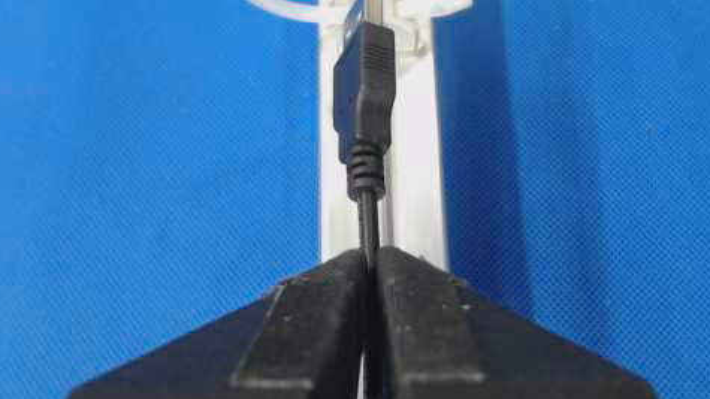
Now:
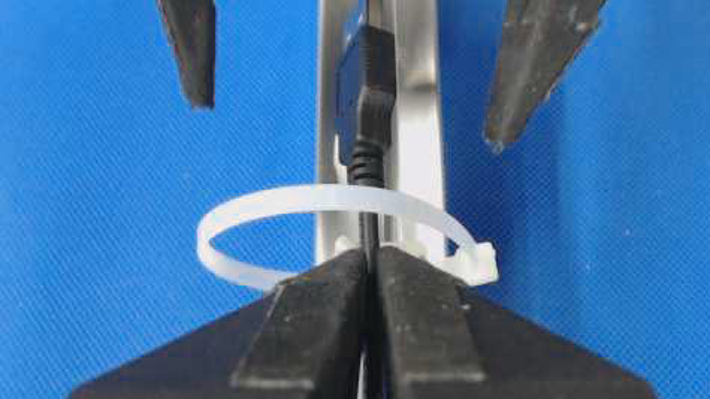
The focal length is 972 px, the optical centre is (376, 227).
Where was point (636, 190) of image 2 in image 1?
out of view
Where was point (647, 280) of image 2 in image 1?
[608, 35]
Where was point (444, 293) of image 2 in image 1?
on the gripper
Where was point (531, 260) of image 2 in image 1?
[508, 23]
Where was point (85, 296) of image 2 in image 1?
[128, 62]
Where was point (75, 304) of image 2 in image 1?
[119, 68]
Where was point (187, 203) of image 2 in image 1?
out of view
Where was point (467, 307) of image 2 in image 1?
on the gripper
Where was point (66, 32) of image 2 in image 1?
out of view
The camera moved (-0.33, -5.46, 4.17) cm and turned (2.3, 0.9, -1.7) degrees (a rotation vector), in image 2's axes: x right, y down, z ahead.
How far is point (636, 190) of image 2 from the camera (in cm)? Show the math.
Same point in image 1: out of view, so can't triangulate
Depth by eye ≈ 25.0 cm
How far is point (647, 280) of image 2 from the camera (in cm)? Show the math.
Same point in image 1: (608, 35)
Lens distortion: small
Without the rotation = (608, 35) rotated by (-2.3, -0.9, 1.7) degrees = (595, 83)
Shift in y = 83 - 280 = -197 px
Pixels from centre = 83 - 227 = -144 px
Depth = (focal length · move down - pixels from centre · move ahead) / shift = (972 · (-5.46) - (-144) · 4.17) / (-197) = (-5307.12 - (-600.48)) / (-197) = -4706.64 / (-197) = 23.9 cm
